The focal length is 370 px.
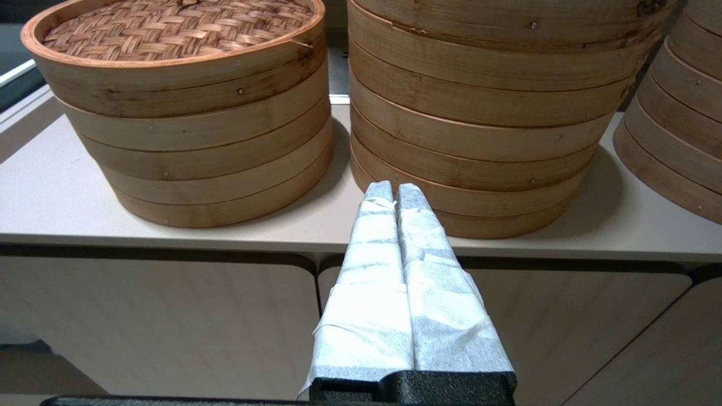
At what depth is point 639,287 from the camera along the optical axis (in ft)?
1.262

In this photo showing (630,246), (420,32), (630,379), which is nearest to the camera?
(420,32)

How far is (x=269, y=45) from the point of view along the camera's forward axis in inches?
10.93

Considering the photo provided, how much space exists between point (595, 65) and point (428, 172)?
0.140 metres

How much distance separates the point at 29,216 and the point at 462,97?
1.401ft

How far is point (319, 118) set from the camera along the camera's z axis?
35.9 centimetres

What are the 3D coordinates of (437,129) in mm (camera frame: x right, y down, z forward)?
(60, -61, 289)

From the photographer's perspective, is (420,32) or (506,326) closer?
(420,32)

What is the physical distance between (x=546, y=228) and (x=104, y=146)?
0.409 m

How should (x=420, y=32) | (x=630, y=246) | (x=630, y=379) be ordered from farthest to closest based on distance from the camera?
(x=630, y=379) → (x=630, y=246) → (x=420, y=32)

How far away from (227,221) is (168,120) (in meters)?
0.110

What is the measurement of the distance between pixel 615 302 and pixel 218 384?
562mm

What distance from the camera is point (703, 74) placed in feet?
1.153

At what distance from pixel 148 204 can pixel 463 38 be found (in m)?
0.303

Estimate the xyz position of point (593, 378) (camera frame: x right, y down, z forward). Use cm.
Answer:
(34.0, 25.1, 53.3)

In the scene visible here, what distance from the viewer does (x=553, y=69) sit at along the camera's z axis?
245 millimetres

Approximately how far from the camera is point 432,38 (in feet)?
0.827

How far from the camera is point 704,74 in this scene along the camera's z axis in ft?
1.153

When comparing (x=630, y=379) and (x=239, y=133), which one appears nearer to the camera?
(x=239, y=133)

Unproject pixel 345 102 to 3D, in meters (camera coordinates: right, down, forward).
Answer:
(-0.022, -0.145, 0.513)

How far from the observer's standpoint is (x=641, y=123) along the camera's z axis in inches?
16.49

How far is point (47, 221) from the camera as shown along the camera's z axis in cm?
36.0

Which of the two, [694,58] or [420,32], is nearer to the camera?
[420,32]
